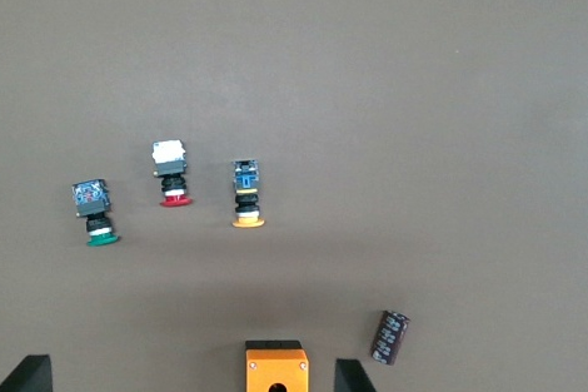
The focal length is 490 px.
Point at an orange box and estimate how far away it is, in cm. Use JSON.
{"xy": [278, 367], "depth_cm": 56.6}
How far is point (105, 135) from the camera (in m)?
0.603
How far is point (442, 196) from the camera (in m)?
0.613
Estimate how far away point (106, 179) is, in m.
0.607
